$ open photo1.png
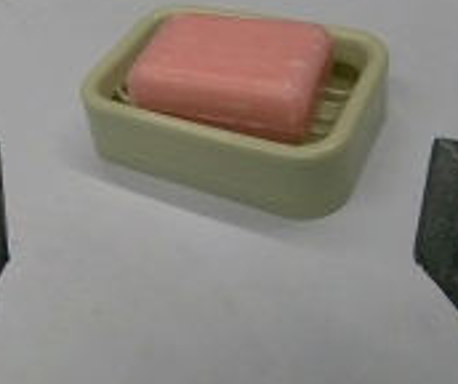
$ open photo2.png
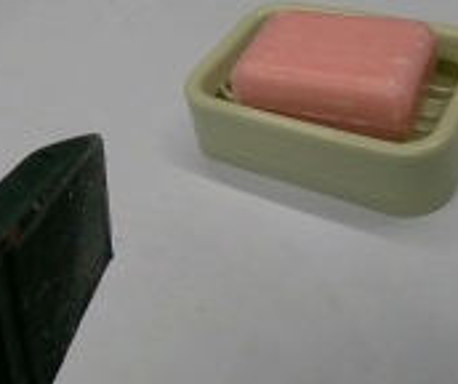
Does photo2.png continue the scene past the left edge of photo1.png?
yes

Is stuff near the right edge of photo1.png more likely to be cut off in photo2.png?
yes

